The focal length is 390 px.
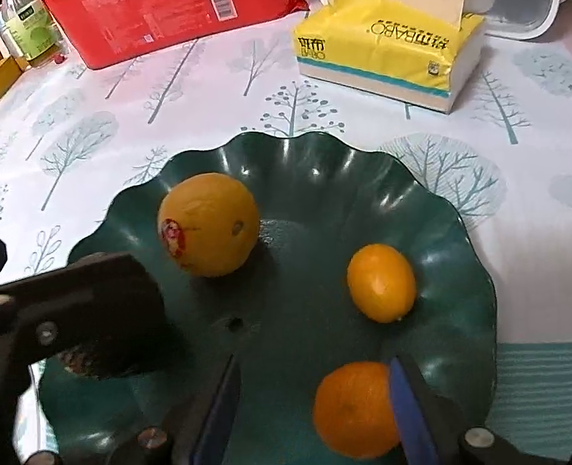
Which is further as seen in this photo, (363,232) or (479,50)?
(479,50)

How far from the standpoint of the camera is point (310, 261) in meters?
0.203

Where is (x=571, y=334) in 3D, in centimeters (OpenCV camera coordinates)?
(14.6, 5.0, 15.4)

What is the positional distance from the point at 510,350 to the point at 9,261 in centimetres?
36.5

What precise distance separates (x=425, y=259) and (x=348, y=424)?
0.297 ft

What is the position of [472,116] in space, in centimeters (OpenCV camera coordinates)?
(13.4, -8.7, 25.2)

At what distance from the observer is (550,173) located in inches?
8.32

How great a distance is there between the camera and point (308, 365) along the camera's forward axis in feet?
0.561

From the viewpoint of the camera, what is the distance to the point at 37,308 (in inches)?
2.71

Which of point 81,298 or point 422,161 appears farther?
point 422,161

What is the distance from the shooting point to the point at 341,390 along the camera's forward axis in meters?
0.135

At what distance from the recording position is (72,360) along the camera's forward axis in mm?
160

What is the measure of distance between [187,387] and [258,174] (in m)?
0.129

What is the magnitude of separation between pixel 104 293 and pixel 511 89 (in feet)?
1.046

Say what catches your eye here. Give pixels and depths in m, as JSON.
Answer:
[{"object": "green scalloped plate", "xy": [465, 245], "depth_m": 0.170}]

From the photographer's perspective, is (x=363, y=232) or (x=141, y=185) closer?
(x=363, y=232)

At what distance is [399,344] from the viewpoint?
0.543 ft

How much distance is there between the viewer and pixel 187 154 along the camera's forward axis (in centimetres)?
24.1
